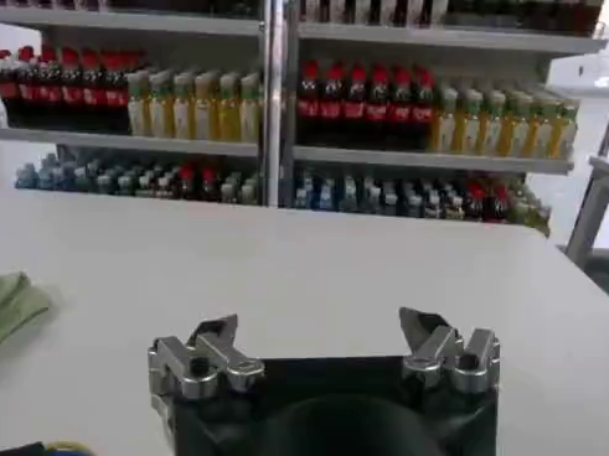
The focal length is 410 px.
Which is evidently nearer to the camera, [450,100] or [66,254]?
[66,254]

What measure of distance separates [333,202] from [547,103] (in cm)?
72.8

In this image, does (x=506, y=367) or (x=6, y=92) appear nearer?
(x=506, y=367)

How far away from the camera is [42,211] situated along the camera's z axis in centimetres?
60.5

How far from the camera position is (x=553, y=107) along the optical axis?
4.060 ft

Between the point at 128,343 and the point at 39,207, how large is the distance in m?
0.377

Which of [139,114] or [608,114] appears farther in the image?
[608,114]

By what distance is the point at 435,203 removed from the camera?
1.346 meters

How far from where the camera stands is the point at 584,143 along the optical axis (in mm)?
1684

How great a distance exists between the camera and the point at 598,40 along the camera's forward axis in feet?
3.850

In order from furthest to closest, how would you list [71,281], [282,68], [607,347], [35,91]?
1. [35,91]
2. [282,68]
3. [71,281]
4. [607,347]

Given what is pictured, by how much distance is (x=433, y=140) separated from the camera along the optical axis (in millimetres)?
1301

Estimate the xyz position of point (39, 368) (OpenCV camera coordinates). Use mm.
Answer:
(-211, 112, 325)

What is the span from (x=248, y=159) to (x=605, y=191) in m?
1.136

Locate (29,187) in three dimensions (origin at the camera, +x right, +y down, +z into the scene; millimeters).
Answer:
(-954, -139, 1433)

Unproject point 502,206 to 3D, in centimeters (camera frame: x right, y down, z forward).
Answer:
(65.2, -7.1, 133.4)

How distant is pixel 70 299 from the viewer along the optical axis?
0.412m

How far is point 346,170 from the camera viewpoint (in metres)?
1.535

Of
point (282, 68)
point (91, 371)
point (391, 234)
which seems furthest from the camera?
point (282, 68)

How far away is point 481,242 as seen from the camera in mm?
583

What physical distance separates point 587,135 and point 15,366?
1.989 metres

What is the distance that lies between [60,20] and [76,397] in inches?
52.05

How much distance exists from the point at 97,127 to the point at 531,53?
5.033ft
